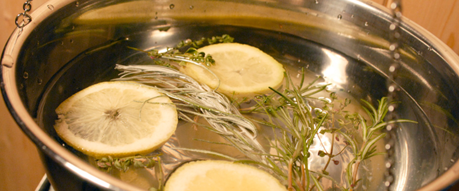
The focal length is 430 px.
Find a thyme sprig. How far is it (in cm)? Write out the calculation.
Location: (187, 53)
Opposite edges: (129, 47), (232, 41)
Span in the image = √((232 − 129)² + (47 − 41)²) = 103 px
Real span ≈ 7.1 cm
Distance = focal length × real span / span in the image = 430 × 7.1 / 103 = 29.6 cm
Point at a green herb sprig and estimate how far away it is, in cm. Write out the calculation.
Location: (126, 162)
Opposite edges: (96, 164), (157, 159)
Span in the image = √((157 − 96)² + (164 − 159)²) = 61 px
Real span ≈ 3.0 cm
Distance = focal length × real span / span in the image = 430 × 3.0 / 61 = 21.1 cm
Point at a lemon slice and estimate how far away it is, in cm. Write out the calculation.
Location: (116, 119)
Opposite edges: (56, 122), (177, 118)
Span in the image = √((177 − 56)² + (122 − 118)²) = 121 px
Real span ≈ 6.4 cm
Distance = focal length × real span / span in the image = 430 × 6.4 / 121 = 22.7 cm
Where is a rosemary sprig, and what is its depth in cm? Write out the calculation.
Location: (200, 105)
Opposite edges: (117, 65), (264, 151)
Span in the image = √((264 − 117)² + (151 − 65)²) = 170 px
Real span ≈ 9.9 cm
Distance = focal length × real span / span in the image = 430 × 9.9 / 170 = 25.0 cm
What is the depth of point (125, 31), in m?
0.306
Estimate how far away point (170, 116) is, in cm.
23.3
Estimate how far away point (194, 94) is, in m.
0.252
